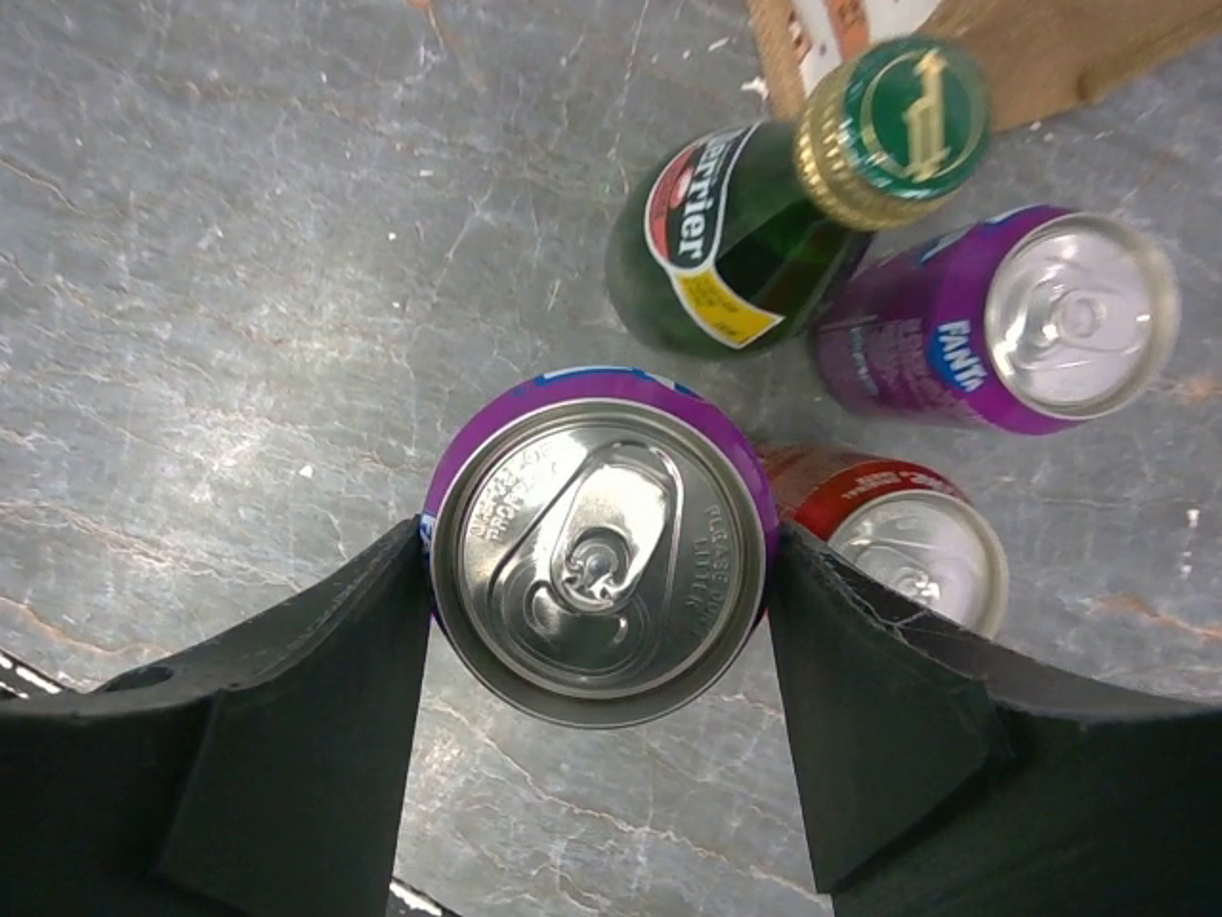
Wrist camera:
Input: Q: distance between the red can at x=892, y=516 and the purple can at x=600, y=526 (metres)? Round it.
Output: The 3D distance between the red can at x=892, y=516 and the purple can at x=600, y=526 comes to 0.11 metres.
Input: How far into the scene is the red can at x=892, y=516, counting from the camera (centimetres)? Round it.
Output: The z-distance from the camera to the red can at x=892, y=516 is 19 centimetres.
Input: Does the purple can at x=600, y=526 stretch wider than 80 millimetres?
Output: nope
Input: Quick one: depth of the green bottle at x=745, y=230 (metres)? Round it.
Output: In camera coordinates, the green bottle at x=745, y=230 has a depth of 0.16 metres.
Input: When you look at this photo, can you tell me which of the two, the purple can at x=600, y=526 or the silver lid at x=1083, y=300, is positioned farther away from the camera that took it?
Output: Measured from the camera, the farther of the purple can at x=600, y=526 and the silver lid at x=1083, y=300 is the silver lid.
